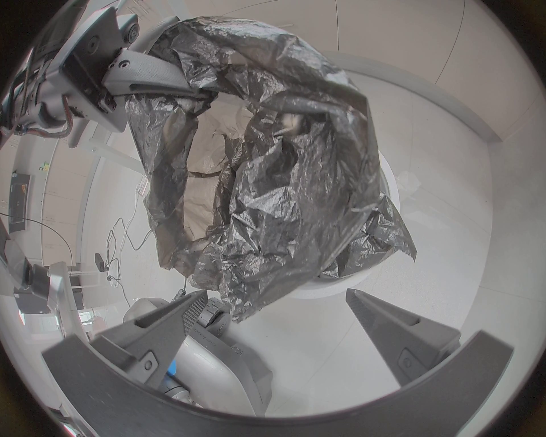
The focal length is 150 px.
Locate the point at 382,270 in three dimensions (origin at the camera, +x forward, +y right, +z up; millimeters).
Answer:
(333, 297, -139)

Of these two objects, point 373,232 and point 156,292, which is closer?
point 373,232

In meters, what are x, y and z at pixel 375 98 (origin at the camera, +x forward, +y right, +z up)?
(0.385, 0.383, 0.449)

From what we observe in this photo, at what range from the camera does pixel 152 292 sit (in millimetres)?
561

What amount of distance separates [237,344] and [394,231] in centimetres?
47.0

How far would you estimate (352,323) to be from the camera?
333mm

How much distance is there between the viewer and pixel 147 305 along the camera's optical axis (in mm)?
255

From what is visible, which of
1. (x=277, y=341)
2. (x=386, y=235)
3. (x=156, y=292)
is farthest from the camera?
(x=156, y=292)

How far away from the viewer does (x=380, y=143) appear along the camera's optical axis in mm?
369

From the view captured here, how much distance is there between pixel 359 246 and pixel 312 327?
36.4 centimetres

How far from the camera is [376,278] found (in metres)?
0.335

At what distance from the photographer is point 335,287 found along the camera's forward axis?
5.58 inches

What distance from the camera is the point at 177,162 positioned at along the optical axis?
101mm

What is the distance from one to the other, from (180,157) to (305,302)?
1.422 feet

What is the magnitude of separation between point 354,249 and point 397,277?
344 millimetres

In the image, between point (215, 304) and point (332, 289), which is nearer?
point (332, 289)

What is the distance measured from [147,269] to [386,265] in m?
0.985

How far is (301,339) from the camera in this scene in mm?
361

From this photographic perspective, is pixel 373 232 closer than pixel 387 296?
Yes

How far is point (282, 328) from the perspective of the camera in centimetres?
38.0

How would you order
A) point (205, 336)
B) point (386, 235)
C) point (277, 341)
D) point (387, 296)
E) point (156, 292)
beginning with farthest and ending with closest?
point (156, 292) > point (277, 341) > point (387, 296) > point (205, 336) > point (386, 235)

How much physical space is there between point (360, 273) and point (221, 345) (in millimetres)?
316

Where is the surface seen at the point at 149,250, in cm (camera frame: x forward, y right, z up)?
(59.1, -61.7, -15.5)
